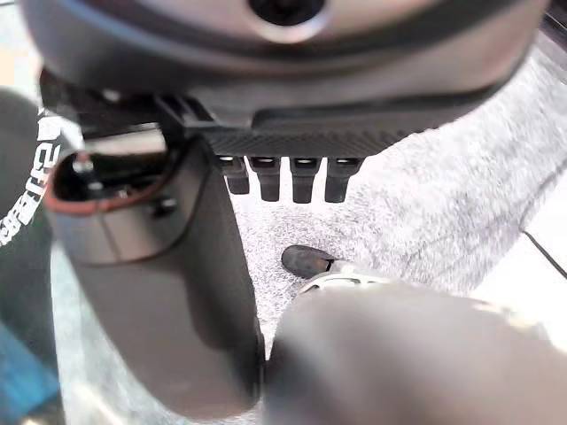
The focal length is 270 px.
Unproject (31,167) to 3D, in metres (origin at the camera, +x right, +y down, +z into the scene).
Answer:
(-0.277, -0.057, 0.295)

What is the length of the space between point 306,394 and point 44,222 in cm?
34.0

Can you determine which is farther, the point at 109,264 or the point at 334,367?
the point at 334,367

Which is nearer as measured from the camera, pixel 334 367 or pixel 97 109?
pixel 97 109

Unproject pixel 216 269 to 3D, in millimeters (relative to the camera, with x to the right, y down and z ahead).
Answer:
(-18, 13, 73)

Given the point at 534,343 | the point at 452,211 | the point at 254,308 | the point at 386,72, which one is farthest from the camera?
the point at 452,211

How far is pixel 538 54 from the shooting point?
0.608 metres

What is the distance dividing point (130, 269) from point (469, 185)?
71.3 centimetres

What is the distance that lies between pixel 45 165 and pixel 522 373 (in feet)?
1.330

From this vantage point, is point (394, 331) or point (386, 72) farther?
point (394, 331)

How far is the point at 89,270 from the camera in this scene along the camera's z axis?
6.1 cm

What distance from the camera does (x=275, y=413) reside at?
0.329 feet

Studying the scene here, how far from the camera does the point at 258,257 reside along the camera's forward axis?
0.625m

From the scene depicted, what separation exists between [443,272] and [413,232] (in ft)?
0.358

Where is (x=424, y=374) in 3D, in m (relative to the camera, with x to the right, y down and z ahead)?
(0.049, 0.053, 0.091)

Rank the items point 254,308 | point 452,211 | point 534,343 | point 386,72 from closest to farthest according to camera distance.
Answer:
point 386,72 < point 534,343 < point 254,308 < point 452,211

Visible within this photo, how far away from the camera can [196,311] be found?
0.073 metres

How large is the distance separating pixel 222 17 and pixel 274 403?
0.121 m

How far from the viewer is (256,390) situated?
0.108m

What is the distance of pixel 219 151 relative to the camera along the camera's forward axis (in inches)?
3.53

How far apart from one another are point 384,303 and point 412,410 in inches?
1.30

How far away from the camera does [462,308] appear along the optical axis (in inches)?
3.42

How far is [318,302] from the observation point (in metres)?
0.134
